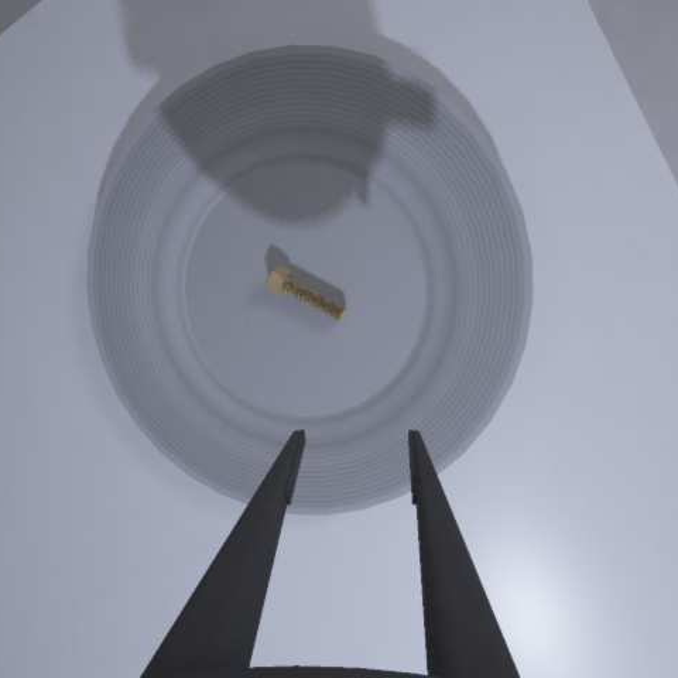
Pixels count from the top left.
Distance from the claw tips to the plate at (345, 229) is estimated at 113 mm.
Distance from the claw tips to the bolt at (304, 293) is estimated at 92 mm.
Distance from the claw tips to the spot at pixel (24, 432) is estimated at 249 mm.
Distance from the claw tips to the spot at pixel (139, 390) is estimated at 152 mm.
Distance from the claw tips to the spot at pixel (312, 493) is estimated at 96 mm.
